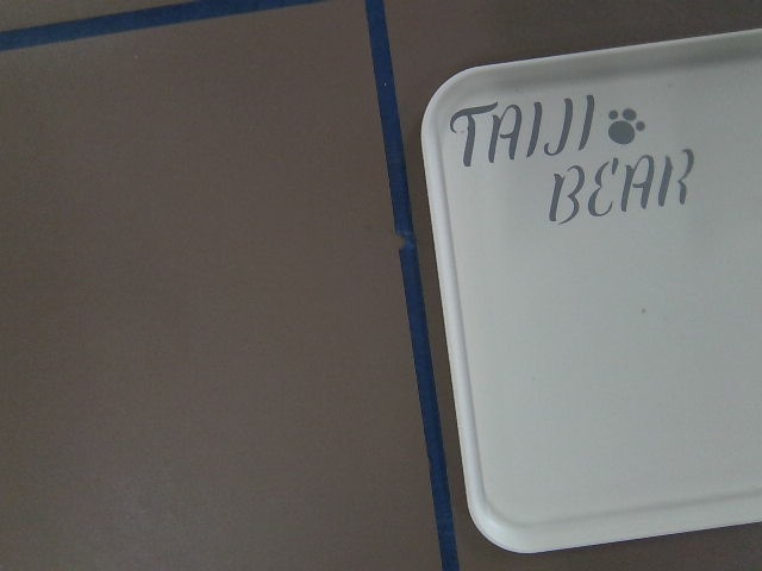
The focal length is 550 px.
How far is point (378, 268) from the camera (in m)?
0.31
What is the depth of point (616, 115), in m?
0.30
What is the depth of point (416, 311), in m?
0.31
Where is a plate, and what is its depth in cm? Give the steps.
Location: (619, 358)
Endpoints: (587, 53), (648, 536)
Size in pixels = sqrt((648 - 587)^2 + (536 - 53)^2) = 487 px
Physical size: about 27.4 cm
Distance from the camera = focal length * physical size / size in pixels = 550 * 27.4 / 487 = 30.9 cm
